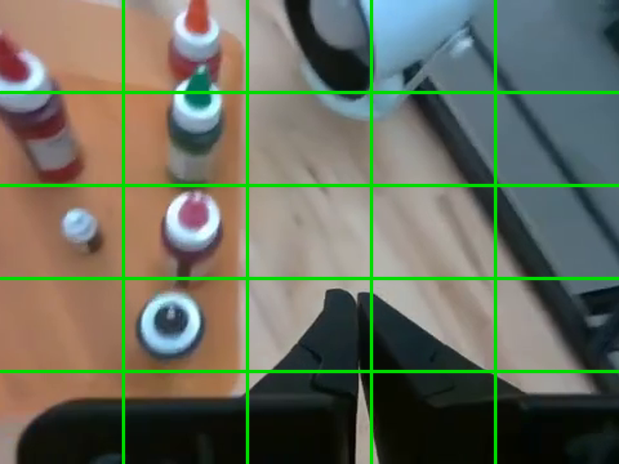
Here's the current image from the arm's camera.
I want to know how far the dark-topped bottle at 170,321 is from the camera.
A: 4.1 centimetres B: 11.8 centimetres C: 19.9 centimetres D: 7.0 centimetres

C

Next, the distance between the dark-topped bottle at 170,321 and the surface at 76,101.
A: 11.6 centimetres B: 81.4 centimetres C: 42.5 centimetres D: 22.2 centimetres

D

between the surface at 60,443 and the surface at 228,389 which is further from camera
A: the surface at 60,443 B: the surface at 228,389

B

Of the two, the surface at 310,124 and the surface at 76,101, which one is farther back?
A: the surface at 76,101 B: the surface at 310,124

B

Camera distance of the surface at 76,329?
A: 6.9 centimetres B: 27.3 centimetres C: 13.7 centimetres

B

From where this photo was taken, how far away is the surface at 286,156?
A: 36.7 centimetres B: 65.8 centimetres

A

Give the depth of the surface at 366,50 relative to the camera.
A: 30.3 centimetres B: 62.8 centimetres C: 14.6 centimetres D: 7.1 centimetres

A

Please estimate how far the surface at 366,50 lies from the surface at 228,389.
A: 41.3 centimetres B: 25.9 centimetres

B

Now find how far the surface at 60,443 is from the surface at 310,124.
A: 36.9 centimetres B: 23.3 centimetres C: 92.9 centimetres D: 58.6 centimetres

A

